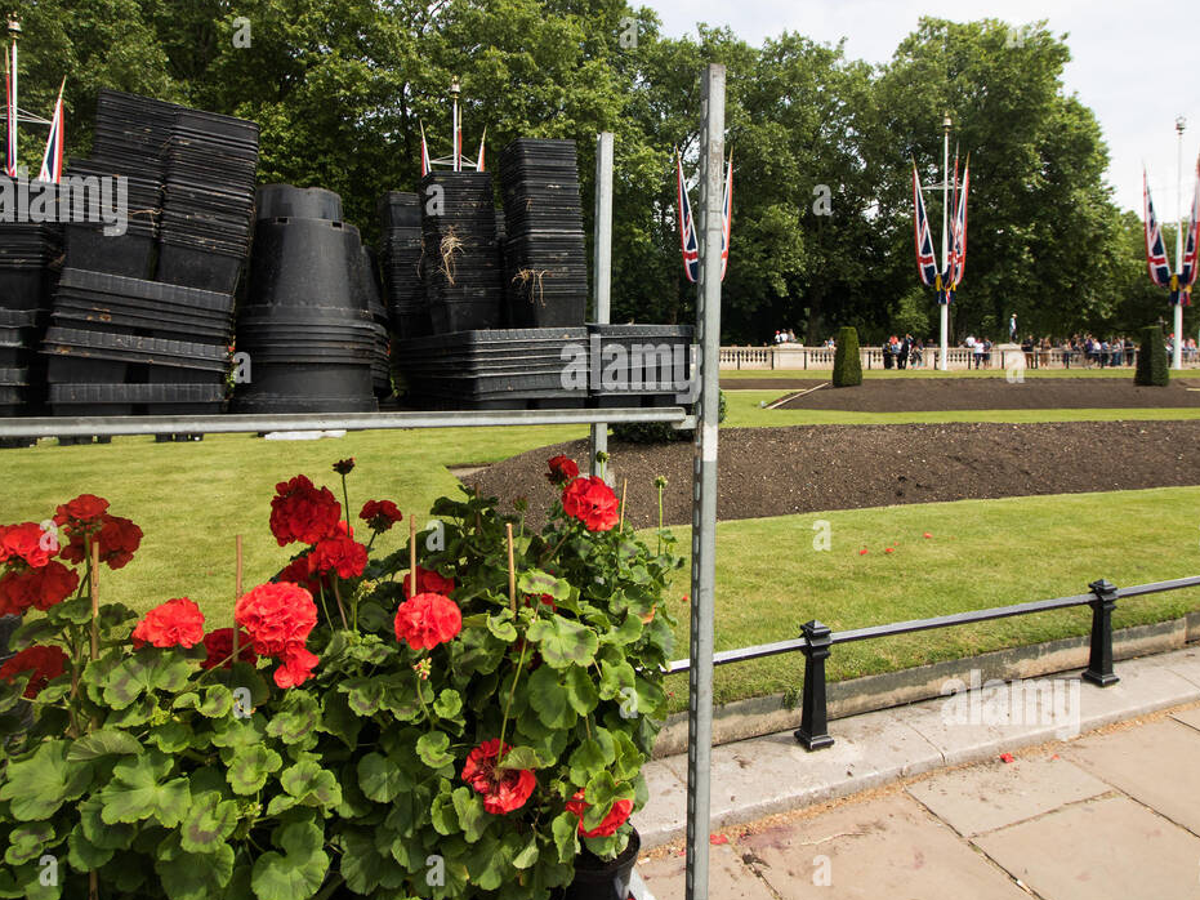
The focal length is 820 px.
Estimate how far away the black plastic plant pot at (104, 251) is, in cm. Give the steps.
Edges: (64, 244), (156, 258)
Actual span: about 27.3 cm
Apparent span = sqrt((156 - 64)^2 + (258 - 244)^2) = 93 px
Depth = focal length * actual span / apparent span = 820 * 27.3 / 93 = 240.7 cm
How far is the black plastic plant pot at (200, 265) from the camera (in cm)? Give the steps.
Edges: (158, 262), (240, 274)
Actual span: about 26.3 cm
Apparent span = sqrt((240 - 158)^2 + (274 - 262)^2) = 83 px
Depth = focal length * actual span / apparent span = 820 * 26.3 / 83 = 259.8 cm
